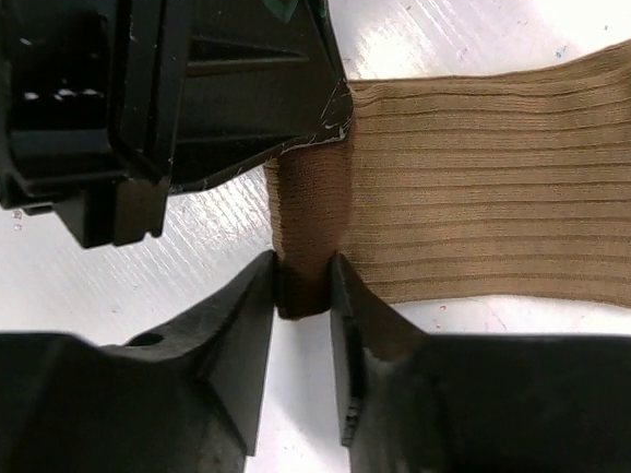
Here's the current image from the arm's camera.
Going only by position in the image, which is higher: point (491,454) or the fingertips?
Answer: the fingertips
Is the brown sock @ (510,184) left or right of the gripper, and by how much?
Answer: right: 7.1 cm
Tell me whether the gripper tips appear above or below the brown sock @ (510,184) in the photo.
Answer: below
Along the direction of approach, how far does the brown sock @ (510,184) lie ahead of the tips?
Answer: 1.9 cm
